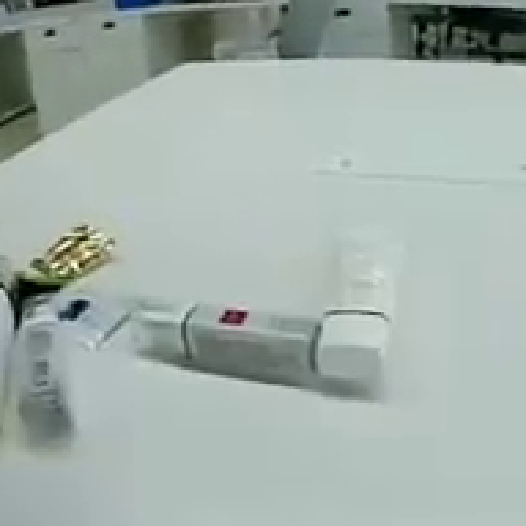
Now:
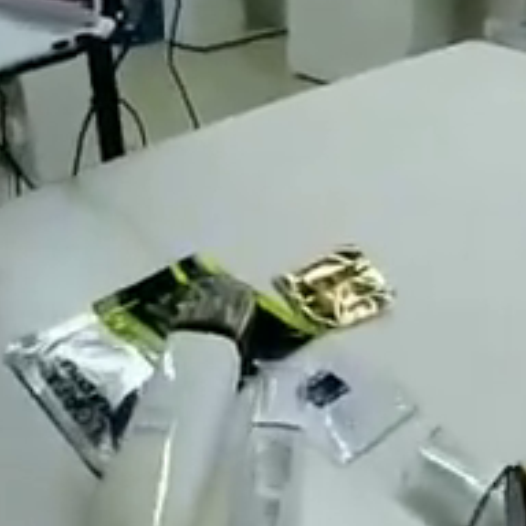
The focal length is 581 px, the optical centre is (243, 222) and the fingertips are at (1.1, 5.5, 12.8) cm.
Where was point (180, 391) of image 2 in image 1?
out of view
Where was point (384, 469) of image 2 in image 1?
[125, 342]
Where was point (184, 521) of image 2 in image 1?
out of view
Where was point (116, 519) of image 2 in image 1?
out of view
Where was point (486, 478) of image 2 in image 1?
[181, 312]
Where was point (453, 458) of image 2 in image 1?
[160, 311]
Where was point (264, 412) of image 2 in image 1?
[31, 323]
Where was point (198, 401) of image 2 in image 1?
out of view
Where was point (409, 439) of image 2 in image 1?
[137, 318]
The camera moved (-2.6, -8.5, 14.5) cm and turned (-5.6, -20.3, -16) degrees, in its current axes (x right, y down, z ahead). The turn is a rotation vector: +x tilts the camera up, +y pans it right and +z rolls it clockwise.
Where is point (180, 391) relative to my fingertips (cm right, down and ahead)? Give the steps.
Same point in image 1: out of view, so can't triangulate
Depth ~ 26.4 cm
Right of the camera ~ -3.0 cm
Down from the camera ~ 8.0 cm
Offset = (right, down, depth) - fingertips = (-3.0, 8.0, 26.4) - (1.1, 5.5, 12.8) = (-4.1, 2.5, 13.6) cm
Between the fingers? no
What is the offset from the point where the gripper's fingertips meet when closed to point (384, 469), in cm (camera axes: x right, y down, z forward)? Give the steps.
Same point in image 1: (125, 342)
Lens distortion: too large to triangulate
Depth ~ 26.5 cm
Right of the camera ~ 7.1 cm
Down from the camera ~ 12.4 cm
Offset = (right, down, depth) - fingertips = (7.1, 12.4, 26.5) - (1.1, 5.5, 12.8) = (6.0, 6.9, 13.7) cm
Between the fingers? no
